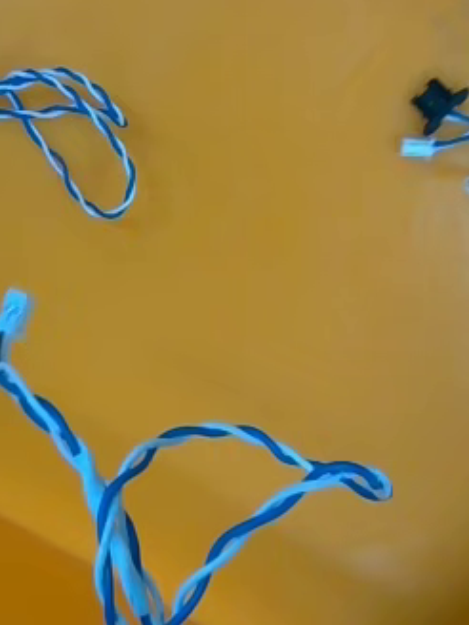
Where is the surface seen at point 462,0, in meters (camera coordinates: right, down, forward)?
(0.059, -0.081, 0.204)

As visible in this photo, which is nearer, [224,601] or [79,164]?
[79,164]

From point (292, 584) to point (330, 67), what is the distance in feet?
0.55

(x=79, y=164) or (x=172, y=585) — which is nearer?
(x=79, y=164)

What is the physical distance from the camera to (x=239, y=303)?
0.23m

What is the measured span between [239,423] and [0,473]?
3.16 inches

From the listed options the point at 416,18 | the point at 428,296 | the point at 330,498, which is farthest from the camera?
the point at 330,498

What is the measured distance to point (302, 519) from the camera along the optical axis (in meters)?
0.25

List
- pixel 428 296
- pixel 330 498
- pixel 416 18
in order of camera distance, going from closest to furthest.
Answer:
pixel 416 18, pixel 428 296, pixel 330 498

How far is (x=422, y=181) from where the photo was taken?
0.713 feet

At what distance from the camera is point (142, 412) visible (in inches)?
9.29

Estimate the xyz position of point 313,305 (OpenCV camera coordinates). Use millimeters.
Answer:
(23, -2, 227)

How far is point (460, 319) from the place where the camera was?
23.1 cm

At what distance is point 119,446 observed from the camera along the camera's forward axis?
24.0cm

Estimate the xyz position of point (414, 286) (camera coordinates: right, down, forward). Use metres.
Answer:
(0.052, -0.007, 0.227)

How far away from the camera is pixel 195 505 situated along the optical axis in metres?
0.25

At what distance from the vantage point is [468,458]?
246mm

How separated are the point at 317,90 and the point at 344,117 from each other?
0.034 feet

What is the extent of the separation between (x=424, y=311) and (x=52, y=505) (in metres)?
0.13

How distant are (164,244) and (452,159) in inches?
3.29

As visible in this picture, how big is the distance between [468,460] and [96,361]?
4.82 inches

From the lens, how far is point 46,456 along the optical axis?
24.0 cm

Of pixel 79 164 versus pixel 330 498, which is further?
pixel 330 498
